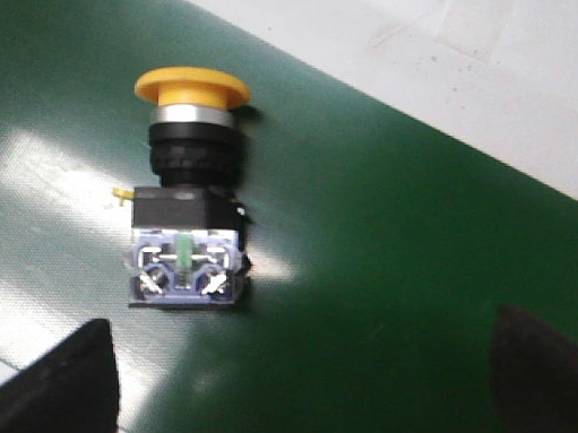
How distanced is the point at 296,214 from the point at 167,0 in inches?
4.02

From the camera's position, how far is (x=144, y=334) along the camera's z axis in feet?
0.67

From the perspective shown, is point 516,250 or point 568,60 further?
point 568,60

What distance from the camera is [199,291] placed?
0.603 feet

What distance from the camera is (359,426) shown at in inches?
7.96

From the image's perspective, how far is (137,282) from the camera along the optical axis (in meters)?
0.18

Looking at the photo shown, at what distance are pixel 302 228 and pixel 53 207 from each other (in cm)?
9.4

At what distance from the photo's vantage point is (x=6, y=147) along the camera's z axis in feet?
0.71

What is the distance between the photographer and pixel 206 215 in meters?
0.18

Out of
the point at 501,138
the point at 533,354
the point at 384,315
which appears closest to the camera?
the point at 533,354

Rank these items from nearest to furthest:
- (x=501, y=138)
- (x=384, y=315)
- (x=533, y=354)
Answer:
(x=533, y=354) → (x=384, y=315) → (x=501, y=138)

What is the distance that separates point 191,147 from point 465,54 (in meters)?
0.18

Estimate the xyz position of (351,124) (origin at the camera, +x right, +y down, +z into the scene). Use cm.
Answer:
(2.5, -3.6, 22.0)

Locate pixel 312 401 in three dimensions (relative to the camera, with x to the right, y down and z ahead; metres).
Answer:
(0.009, 0.067, 0.203)

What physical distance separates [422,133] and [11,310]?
16.8 centimetres

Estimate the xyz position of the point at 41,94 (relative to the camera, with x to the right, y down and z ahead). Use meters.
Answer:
(-0.096, -0.048, 0.219)

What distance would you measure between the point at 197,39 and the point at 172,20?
0.041ft

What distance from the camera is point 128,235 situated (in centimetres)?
21.1

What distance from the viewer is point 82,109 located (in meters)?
0.22

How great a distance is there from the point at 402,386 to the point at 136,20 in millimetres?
175

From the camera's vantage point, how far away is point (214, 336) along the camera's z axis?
0.21m

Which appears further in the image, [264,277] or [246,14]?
[246,14]
